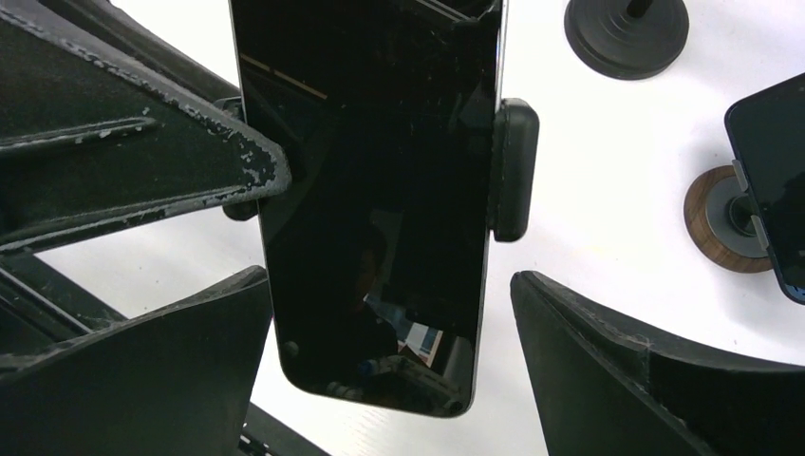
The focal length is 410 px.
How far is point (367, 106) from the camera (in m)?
0.107
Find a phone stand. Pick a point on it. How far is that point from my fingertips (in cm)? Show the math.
Where the fingertips would meet: at (392, 276), depth ~ 14.9 cm
Phone stand: at (627, 35), depth ~ 36.8 cm
Ahead = object depth - fingertip depth = 36.8 - 14.9 = 21.9 cm
Right of the fingertips ~ 21.0 cm
Down from the fingertips ~ -19.1 cm
Distance = sqrt(ahead**2 + right**2 + down**2) = sqrt(21.9**2 + 21.0**2 + (-19.1)**2) = 35.9 cm
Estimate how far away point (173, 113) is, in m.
0.100
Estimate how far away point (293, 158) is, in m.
0.115
